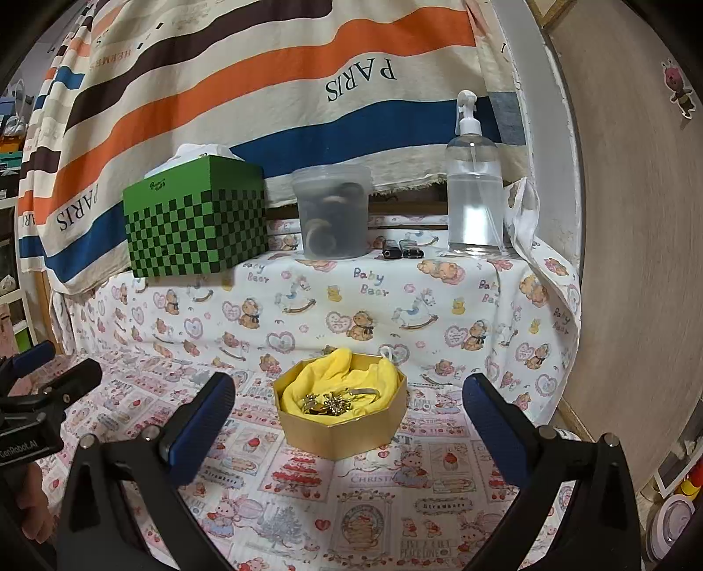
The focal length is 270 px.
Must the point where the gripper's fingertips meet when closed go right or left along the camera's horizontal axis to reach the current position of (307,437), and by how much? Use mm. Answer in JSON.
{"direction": "left", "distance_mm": 35}

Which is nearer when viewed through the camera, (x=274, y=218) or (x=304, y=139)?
(x=304, y=139)

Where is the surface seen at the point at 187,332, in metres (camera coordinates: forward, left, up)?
(0.323, 0.225, -0.050)

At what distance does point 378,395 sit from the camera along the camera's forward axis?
23.0 cm

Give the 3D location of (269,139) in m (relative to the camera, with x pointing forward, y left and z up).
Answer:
(0.323, 0.113, 0.223)

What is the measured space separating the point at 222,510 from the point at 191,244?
10.41 inches

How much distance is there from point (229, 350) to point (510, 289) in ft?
1.122

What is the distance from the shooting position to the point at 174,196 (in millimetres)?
245

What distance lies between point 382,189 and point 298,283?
159 mm

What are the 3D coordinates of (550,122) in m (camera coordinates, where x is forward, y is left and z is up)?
(0.229, -0.273, 0.237)

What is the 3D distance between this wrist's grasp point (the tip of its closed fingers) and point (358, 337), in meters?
0.166

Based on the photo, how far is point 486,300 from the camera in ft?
0.853

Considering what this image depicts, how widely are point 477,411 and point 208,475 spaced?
0.679 ft

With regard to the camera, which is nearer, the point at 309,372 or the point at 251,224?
the point at 309,372

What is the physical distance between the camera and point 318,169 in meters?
0.260

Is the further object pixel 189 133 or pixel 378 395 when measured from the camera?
pixel 189 133

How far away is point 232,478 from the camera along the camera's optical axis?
0.535ft

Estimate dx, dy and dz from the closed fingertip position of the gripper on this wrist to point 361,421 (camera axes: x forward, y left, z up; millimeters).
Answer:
(58, -8, -57)

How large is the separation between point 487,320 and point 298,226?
28.1 cm

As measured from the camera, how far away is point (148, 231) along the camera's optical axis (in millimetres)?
265

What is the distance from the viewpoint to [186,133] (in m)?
0.320

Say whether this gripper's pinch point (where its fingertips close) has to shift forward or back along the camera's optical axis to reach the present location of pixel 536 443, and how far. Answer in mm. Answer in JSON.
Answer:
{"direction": "back", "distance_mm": 74}

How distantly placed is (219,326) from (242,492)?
211 millimetres

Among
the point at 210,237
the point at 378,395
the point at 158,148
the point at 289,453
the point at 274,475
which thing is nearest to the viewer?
the point at 274,475

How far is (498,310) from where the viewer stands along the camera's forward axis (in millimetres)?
247

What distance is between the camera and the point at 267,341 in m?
0.306

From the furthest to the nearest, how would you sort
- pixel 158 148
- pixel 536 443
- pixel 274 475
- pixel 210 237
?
pixel 158 148, pixel 210 237, pixel 274 475, pixel 536 443
